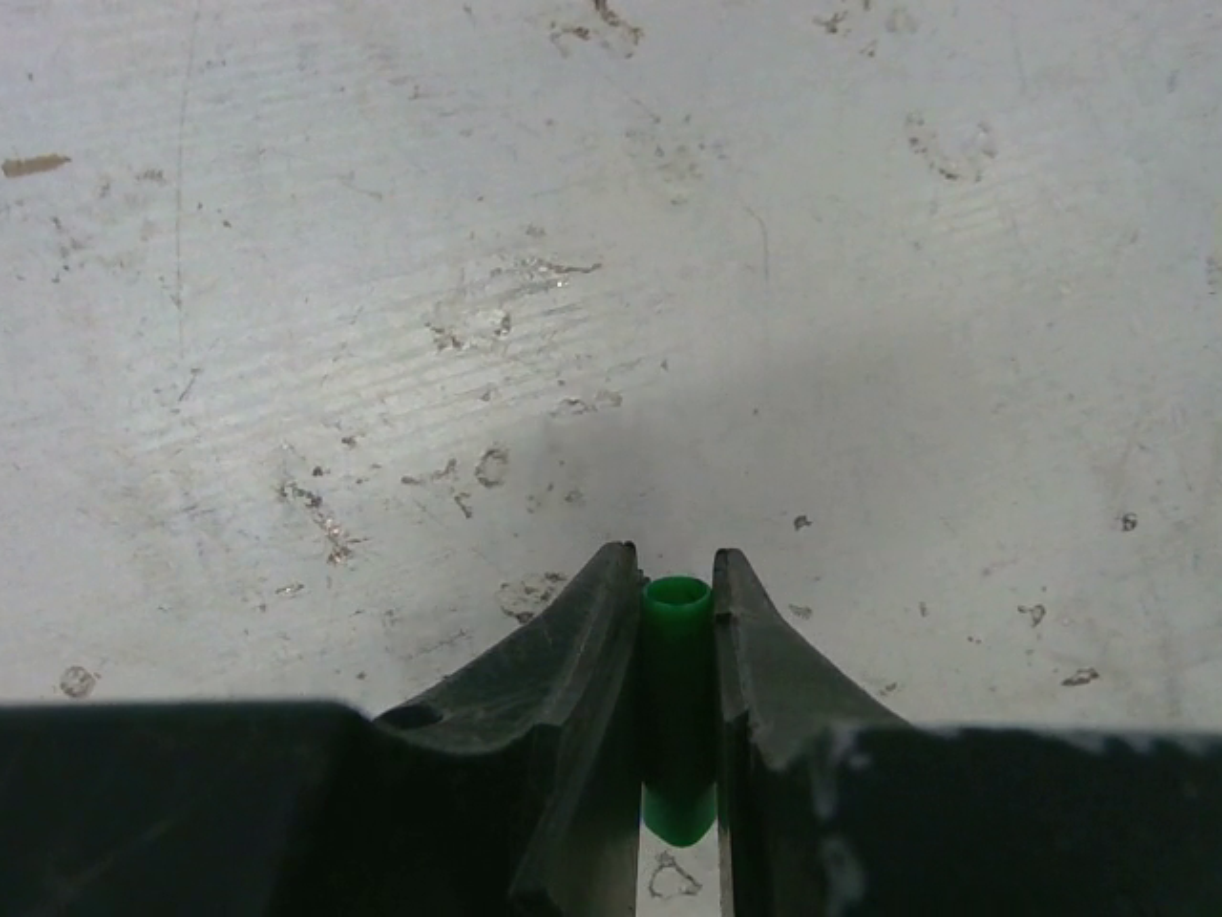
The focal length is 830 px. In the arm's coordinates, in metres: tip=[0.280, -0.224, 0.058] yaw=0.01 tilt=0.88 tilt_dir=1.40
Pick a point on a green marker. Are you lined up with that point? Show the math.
Green marker: pixel (678, 644)
Spot straight below the gripper: (677, 562)
Error right in the image ≈ -0.005 m
Error up in the image ≈ -0.007 m
Image right, in the arm's axes = (cos(yaw), sin(yaw)) = (cos(0.01), sin(0.01)) = (1.000, 0.010)
Image up, in the arm's axes = (-sin(yaw), cos(yaw)) = (-0.010, 1.000)
Move = error right × image right + error up × image up = -0.005 × (1.000, 0.010) + (-0.007) × (-0.010, 1.000) = (-0.005, -0.007) m
Goal = tip + move = (0.280, -0.224) + (-0.005, -0.007) = (0.275, -0.231) m
Distance to move = √((-0.005)² + (-0.007)²) = 0.009 m
Lined up (within 0.02 m)? 0.009 < 0.02, so yes
